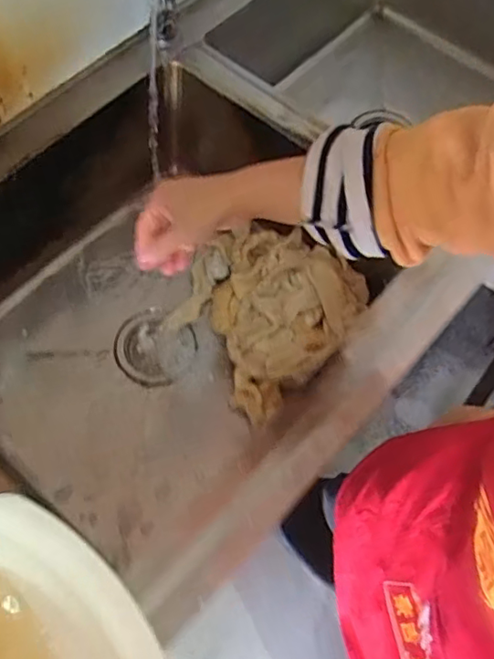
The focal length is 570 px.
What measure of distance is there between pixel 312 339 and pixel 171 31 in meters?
0.420

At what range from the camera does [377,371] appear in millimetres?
586

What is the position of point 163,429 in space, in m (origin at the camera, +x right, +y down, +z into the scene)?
(-0.113, 0.136, 0.739)

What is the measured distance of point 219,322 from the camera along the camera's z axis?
0.779 m

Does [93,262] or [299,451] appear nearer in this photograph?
[299,451]

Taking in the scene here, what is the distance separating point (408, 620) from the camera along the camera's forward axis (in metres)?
0.526

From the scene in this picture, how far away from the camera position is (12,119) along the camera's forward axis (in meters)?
0.671

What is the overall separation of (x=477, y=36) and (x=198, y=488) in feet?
2.546

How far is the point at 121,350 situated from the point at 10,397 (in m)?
0.161

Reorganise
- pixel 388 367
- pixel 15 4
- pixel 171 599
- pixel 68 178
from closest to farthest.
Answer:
pixel 171 599
pixel 388 367
pixel 15 4
pixel 68 178

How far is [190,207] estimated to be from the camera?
504 millimetres

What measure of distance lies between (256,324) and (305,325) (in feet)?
0.217

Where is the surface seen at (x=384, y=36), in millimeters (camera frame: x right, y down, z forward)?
(247, -535, 1124)

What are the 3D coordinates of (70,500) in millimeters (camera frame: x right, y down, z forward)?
(-220, 214, 668)

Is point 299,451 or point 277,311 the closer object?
point 299,451

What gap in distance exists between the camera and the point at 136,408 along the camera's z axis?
741 mm

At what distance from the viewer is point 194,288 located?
821 mm

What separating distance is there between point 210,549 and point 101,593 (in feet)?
0.803

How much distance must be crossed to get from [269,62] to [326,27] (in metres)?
0.130

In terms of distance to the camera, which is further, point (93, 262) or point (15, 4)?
point (93, 262)

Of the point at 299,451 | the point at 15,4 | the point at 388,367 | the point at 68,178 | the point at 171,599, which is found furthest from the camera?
the point at 68,178

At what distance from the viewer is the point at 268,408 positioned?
2.367ft

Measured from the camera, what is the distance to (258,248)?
83.1 centimetres
